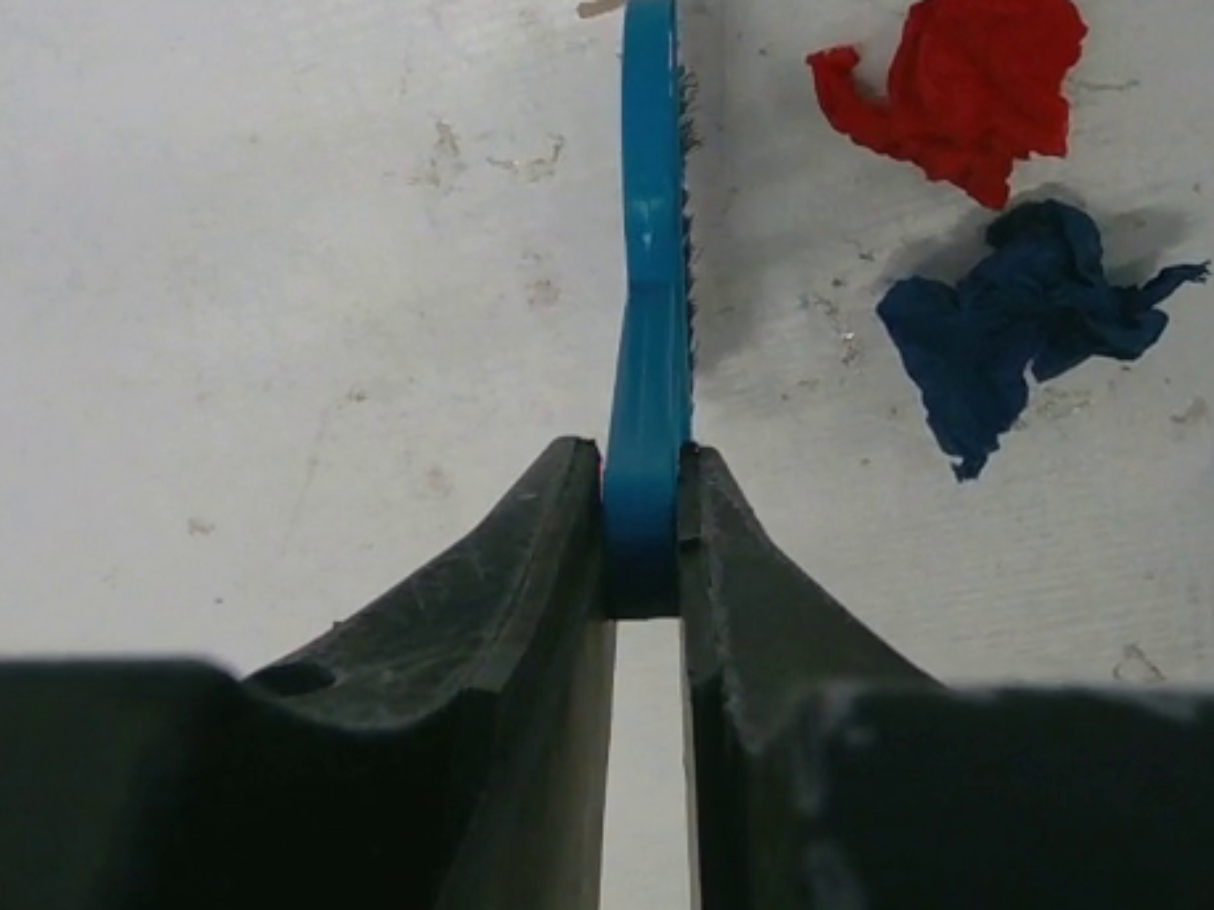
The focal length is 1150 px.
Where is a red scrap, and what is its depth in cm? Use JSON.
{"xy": [971, 115], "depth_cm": 24.5}
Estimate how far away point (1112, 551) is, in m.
0.288
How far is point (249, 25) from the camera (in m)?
0.277
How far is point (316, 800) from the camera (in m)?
0.046
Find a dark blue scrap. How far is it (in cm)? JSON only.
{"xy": [1035, 313], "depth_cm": 25.8}
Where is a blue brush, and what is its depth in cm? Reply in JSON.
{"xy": [651, 411], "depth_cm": 14.4}
